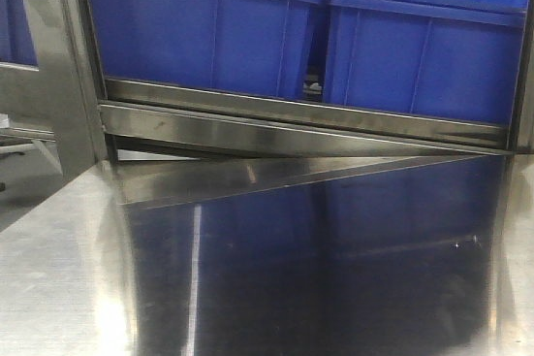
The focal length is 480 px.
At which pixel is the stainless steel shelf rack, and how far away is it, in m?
(63, 122), 0.638 m
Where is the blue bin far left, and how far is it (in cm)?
(16, 41), 69.7 cm
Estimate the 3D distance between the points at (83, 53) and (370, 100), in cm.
39.6
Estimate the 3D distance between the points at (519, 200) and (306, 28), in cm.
40.2
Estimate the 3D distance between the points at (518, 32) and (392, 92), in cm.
18.4
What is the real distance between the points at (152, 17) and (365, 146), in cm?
36.2
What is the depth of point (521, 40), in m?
0.641
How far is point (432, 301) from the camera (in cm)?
33.1
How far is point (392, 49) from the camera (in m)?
0.689
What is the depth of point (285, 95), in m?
0.736
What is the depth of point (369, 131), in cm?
69.4
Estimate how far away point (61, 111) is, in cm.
62.9
